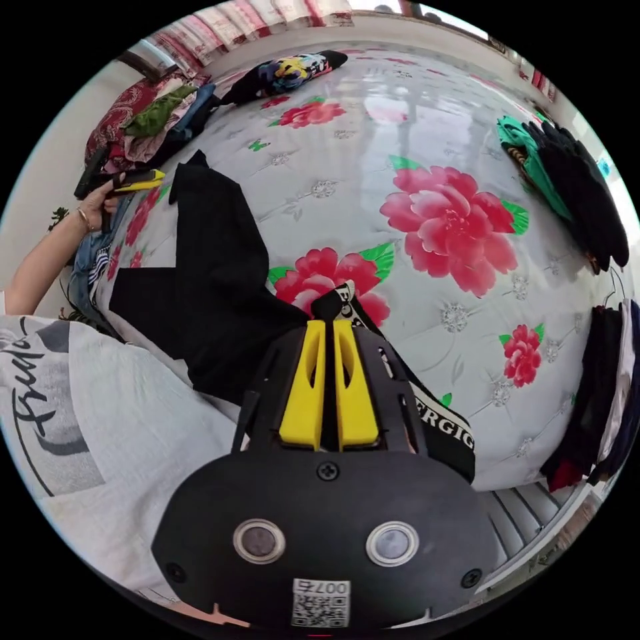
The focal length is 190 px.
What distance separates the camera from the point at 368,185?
0.779 feet

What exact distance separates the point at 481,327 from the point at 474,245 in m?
0.118

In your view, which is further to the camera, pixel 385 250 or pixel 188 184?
pixel 188 184

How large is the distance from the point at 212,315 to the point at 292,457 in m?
0.285

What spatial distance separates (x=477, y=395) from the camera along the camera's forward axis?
0.191 metres

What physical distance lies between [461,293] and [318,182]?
0.896 feet

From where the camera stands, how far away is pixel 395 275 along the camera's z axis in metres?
0.225

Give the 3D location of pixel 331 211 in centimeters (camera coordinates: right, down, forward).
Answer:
(1.4, -17.1, 24.7)

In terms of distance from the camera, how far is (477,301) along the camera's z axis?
199mm

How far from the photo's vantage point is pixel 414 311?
0.714 ft

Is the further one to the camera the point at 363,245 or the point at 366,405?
the point at 363,245

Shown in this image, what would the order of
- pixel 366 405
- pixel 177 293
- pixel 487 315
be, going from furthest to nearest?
pixel 177 293 → pixel 487 315 → pixel 366 405

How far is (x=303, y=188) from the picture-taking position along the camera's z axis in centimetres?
25.7

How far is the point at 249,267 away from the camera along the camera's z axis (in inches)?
10.39

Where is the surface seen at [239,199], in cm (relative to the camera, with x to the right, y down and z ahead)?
(-15.1, -23.4, 27.5)

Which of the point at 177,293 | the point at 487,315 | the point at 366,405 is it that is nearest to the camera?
the point at 366,405

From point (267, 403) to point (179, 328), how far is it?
1.070 ft

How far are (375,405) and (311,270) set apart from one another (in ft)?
0.703

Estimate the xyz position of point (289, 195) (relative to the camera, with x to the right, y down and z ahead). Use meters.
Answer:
(-0.055, -0.218, 0.261)

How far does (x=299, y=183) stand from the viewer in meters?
0.259

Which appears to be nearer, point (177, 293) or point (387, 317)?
point (387, 317)

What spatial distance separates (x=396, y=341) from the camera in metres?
0.221

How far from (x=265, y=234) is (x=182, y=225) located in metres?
0.216
